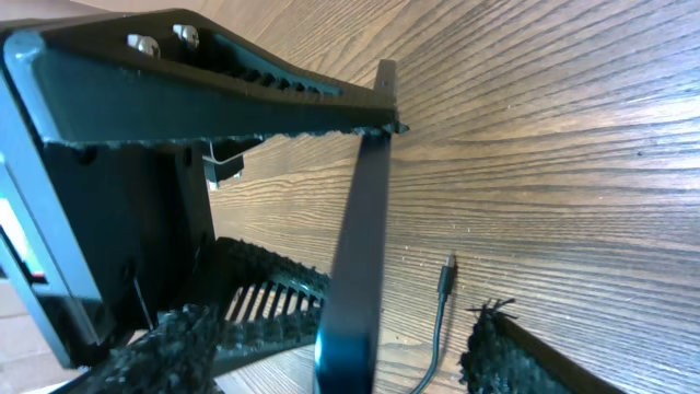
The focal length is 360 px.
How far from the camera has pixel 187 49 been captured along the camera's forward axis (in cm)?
10.0

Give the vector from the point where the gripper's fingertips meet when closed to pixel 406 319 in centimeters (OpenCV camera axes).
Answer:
(5.2, 7.3, 21.5)

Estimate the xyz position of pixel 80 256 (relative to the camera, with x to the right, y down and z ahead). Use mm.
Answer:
(-67, 16, 89)

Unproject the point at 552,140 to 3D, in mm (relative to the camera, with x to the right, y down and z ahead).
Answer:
(122, -32, 210)

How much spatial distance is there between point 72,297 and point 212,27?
0.289ft

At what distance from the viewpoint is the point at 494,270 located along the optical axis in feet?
0.796

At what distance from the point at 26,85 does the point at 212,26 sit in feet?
0.179

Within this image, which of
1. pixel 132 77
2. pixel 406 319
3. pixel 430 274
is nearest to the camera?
pixel 132 77

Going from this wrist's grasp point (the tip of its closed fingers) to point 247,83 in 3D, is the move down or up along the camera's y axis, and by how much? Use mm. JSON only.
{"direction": "up", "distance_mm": 61}

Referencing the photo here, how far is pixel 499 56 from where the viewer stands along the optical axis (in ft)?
0.764

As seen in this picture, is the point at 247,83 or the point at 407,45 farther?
the point at 407,45

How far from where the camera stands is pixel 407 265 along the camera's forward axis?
1.003 feet

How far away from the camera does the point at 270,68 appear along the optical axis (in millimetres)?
105

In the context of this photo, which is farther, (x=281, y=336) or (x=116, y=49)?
(x=281, y=336)

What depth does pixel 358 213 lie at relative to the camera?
6.9cm

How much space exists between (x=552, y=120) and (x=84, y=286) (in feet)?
0.767

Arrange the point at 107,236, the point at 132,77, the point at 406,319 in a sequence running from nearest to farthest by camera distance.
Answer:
1. the point at 132,77
2. the point at 107,236
3. the point at 406,319

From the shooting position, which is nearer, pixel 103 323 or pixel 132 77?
pixel 132 77

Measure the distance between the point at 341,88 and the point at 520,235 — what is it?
0.181m

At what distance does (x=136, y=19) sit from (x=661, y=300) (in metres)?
0.244

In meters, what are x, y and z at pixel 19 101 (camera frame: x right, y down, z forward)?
(-0.064, -0.018, 0.069)

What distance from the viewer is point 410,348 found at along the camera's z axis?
1.005 feet

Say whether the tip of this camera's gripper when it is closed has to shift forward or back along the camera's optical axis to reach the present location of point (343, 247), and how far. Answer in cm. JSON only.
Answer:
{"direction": "back", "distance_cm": 3.3}

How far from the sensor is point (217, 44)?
10.6 centimetres

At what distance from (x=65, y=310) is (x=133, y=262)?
0.022 m

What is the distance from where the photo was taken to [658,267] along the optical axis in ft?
0.571

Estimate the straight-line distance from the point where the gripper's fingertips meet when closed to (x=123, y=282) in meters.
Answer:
0.070
